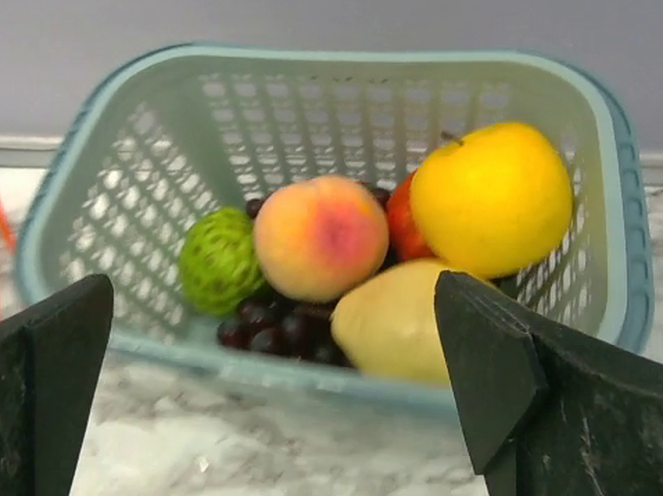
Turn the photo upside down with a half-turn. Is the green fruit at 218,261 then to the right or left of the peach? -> right
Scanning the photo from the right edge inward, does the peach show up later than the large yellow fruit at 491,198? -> yes
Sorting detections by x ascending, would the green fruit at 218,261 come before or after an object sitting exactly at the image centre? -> before
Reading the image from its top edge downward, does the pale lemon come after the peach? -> yes
